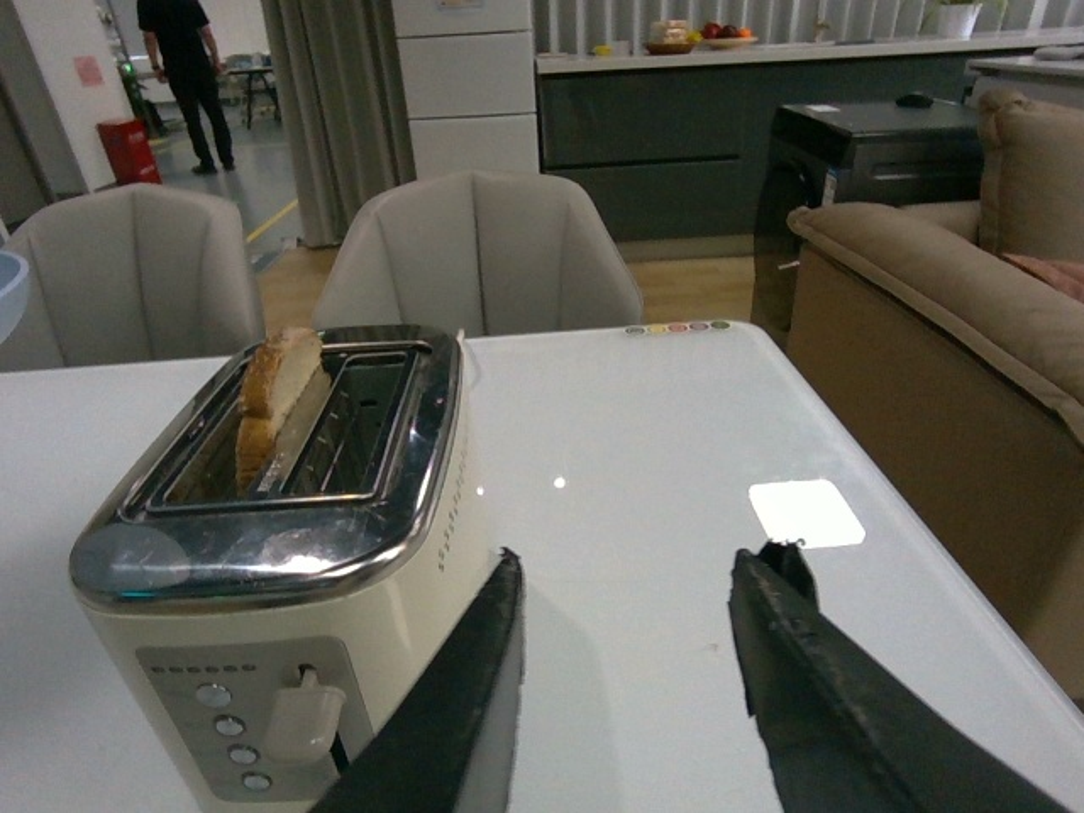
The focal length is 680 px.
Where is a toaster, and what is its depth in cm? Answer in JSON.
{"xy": [268, 617], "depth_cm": 25.4}
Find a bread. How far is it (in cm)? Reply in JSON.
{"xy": [283, 365], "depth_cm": 34.5}
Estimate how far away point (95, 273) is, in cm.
106.8
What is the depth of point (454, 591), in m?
0.336
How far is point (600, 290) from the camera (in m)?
1.001
